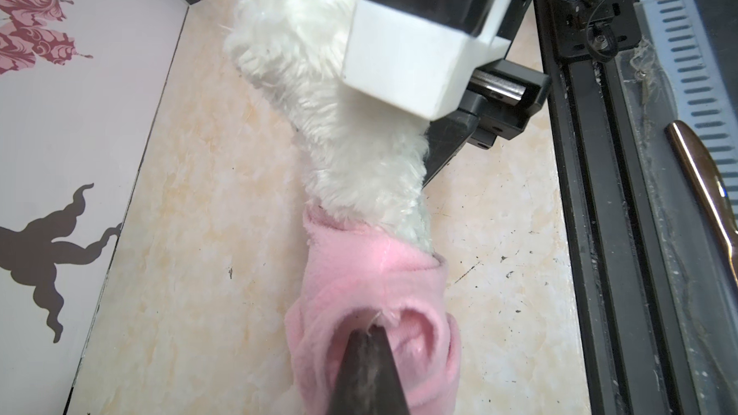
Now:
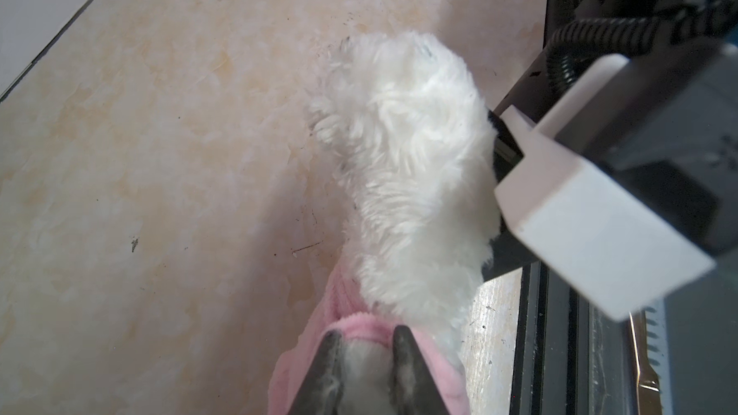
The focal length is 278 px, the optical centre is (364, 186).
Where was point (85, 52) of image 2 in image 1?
[164, 149]
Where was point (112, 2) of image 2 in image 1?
[169, 104]
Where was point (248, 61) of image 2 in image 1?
[267, 102]
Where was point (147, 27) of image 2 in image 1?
[194, 110]
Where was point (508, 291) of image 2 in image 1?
[549, 210]
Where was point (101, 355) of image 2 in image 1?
[232, 356]
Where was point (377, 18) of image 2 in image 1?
hidden
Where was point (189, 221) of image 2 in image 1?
[261, 243]
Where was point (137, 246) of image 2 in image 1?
[232, 274]
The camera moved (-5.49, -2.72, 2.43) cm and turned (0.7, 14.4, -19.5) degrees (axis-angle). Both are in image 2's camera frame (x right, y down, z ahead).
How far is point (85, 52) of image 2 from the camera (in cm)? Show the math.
Same point in image 1: (164, 149)
Lens distortion: small, but non-square pixels can throw off triangulation
Depth ~ 41.2 cm
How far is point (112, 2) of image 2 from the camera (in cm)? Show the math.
Same point in image 1: (169, 104)
Lens distortion: small, but non-square pixels can throw off triangulation
Depth ~ 45.1 cm
